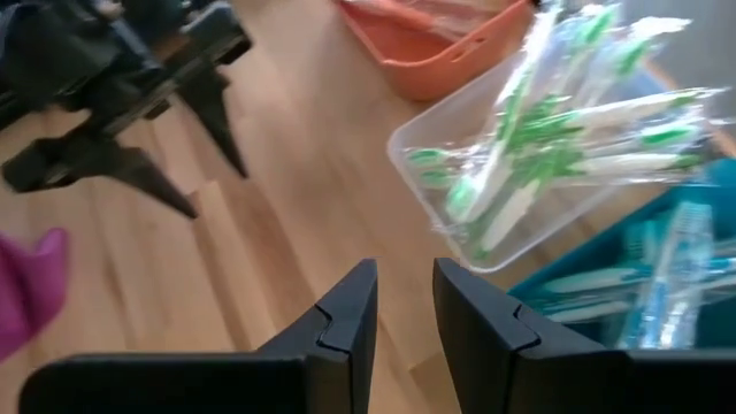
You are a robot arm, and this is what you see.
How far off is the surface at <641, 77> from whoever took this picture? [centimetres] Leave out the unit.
24.6
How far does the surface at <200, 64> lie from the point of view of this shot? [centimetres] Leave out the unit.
24.6
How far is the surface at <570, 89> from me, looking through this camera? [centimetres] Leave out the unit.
26.0
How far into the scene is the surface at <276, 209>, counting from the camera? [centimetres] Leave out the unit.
36.1
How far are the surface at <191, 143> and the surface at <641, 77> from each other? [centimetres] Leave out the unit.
41.0
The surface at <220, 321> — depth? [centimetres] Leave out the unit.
34.2
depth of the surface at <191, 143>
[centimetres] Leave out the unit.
40.3
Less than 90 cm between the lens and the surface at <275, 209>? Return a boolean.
True
